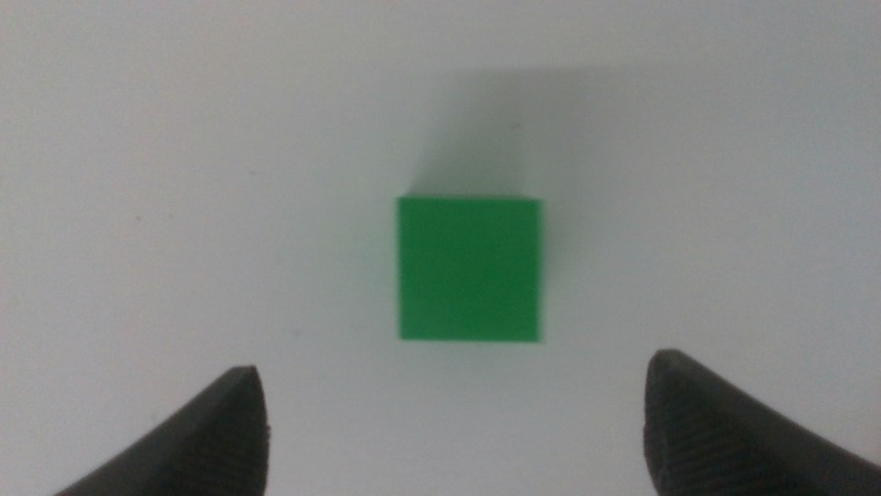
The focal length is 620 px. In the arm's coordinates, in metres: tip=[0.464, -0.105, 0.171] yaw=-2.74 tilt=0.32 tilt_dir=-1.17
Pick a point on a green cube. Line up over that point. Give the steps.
Green cube: at (470, 236)
Going straight down, the gripper lands at: (458, 319)
Error right in the image ≈ 0.005 m
Error up in the image ≈ 0.028 m
Image right, in the arm's axes = (cos(yaw), sin(yaw)) = (cos(-2.74), sin(-2.74)) = (-0.920, -0.391)
Image up, in the arm's axes = (-sin(yaw), cos(yaw)) = (0.391, -0.920)
Move = error right × image right + error up × image up = 0.005 × (-0.920, -0.391) + 0.028 × (0.391, -0.920) = (0.006, -0.028) m
New position = tip + move = (0.464, -0.105) + (0.006, -0.028) = (0.470, -0.133) m
Distance to move = √(0.006² + (-0.028)²) = 0.029 m
Lined up before moving (within 0.02 m)? 0.029 ≥ 0.02, so no
